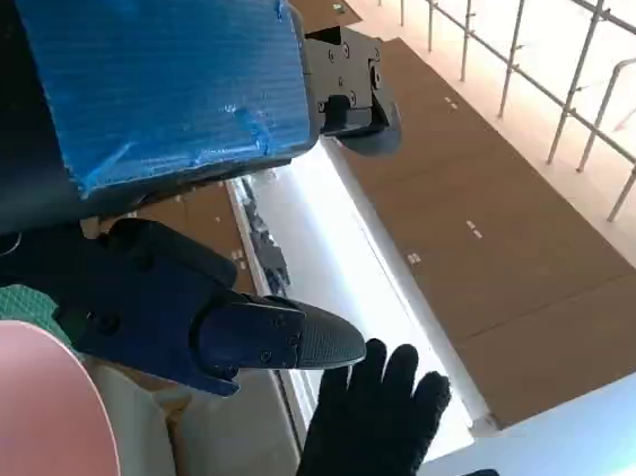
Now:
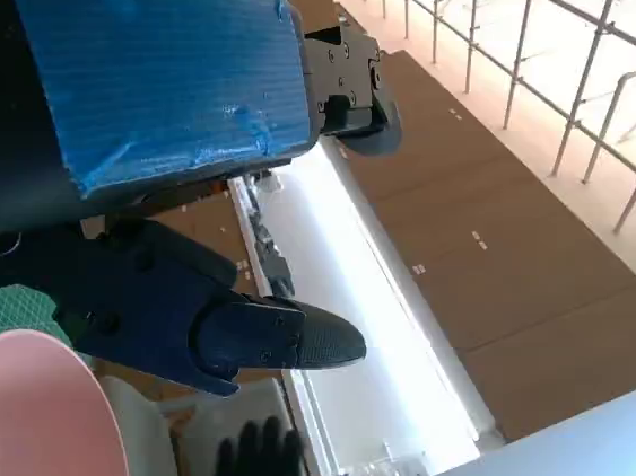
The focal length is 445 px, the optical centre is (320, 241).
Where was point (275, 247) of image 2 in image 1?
[270, 237]
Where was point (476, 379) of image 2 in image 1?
[470, 367]
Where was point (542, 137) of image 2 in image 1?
[538, 125]
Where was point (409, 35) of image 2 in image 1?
[404, 22]
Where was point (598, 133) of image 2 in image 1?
[593, 122]
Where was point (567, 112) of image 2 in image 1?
[563, 100]
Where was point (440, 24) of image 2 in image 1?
[435, 11]
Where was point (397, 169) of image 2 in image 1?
[392, 158]
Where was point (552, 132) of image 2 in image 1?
[548, 121]
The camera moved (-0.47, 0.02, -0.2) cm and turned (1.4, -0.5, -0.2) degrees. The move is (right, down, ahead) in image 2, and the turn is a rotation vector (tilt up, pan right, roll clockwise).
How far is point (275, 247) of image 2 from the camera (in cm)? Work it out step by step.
Same point in image 1: (270, 237)
Lens distortion: small
With the camera's turn undone = (270, 237) rotated by (-1.4, 0.5, 0.2) degrees = (274, 248)
Shift in x = 274 − 275 = -1 px, too small to triangulate
Estimated depth ≈ 271.9 cm
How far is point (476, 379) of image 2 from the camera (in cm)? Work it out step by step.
Same point in image 1: (470, 367)
Lens distortion: small
With the camera's turn undone = (470, 367) rotated by (-1.4, 0.5, 0.2) degrees = (475, 380)
Shift in x = 475 − 476 = -1 px, too small to triangulate
Estimated depth ≈ 189.4 cm
